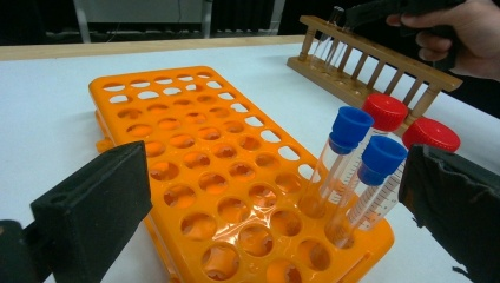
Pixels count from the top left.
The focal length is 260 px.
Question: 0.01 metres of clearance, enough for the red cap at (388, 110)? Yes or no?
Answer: No.

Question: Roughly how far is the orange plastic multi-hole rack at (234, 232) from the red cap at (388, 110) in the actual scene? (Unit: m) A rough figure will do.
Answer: 0.10

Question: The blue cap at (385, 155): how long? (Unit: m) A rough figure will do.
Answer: 0.02

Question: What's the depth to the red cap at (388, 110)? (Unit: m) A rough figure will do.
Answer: 0.12

